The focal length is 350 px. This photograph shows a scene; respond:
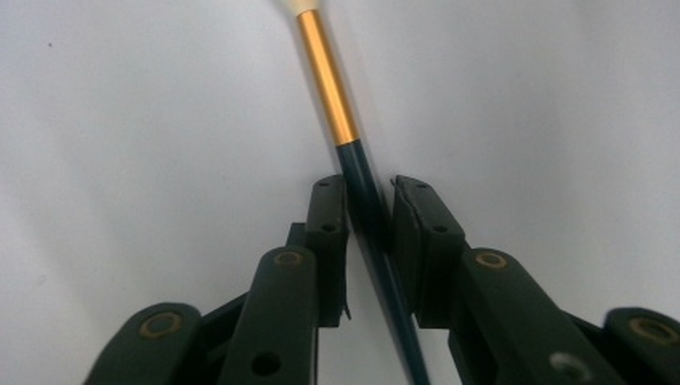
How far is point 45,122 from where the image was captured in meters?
0.102

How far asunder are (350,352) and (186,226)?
0.069 metres

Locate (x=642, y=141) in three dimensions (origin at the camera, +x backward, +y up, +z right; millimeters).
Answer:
(-103, 15, 91)

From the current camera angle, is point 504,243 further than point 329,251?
Yes

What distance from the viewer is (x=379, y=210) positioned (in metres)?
0.096

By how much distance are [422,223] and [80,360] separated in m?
0.130

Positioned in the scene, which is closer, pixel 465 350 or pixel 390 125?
pixel 465 350

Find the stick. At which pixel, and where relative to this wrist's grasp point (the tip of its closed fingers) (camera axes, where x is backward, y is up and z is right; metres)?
(326, 76), offset (0.015, 0.041, -0.012)

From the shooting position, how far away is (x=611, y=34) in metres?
0.096

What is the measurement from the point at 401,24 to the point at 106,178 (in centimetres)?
9.9

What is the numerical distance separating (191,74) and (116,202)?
0.047m

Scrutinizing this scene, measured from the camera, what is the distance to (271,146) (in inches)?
4.08

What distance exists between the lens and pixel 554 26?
9.6 centimetres

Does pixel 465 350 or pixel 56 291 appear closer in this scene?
pixel 465 350

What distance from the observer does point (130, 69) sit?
0.323 ft

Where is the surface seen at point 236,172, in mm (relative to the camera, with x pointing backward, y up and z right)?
(-105, 6, -31)

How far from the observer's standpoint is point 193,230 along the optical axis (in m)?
0.110

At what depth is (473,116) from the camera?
10.1 centimetres
